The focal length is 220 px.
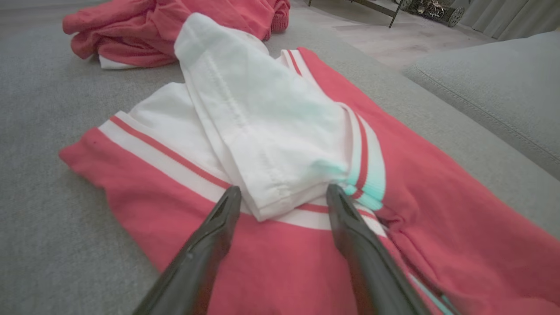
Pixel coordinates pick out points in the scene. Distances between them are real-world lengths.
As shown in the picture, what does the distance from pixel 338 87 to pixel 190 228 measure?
14.7cm

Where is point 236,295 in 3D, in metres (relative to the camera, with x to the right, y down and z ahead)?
(-0.016, 0.044, 0.079)

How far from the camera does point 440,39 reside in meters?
1.838

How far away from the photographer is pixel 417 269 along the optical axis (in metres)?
0.090

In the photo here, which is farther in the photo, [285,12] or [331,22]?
[331,22]

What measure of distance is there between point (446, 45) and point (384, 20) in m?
0.571

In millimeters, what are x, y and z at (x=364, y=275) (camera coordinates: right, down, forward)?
(25, 30, 65)

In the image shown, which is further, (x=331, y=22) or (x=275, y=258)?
(x=331, y=22)

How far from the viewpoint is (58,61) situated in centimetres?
19.0

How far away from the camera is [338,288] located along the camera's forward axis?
8.0 cm

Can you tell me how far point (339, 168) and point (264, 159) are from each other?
0.116 ft

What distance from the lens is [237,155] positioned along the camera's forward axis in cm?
10.5

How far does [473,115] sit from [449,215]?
365mm

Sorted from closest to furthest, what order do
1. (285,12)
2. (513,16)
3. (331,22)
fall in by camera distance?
(285,12) → (331,22) → (513,16)

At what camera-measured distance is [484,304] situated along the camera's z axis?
0.081m

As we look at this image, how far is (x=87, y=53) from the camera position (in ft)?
0.586

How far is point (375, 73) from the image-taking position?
0.824 ft

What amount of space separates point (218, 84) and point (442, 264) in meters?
0.141

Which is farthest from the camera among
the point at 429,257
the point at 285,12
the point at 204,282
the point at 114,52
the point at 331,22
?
the point at 331,22

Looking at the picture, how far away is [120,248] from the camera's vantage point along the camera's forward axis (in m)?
0.094

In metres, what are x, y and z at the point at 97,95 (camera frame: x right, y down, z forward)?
(-0.139, -0.061, 0.159)

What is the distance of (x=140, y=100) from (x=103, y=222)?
0.097 m

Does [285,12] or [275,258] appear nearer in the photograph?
[275,258]
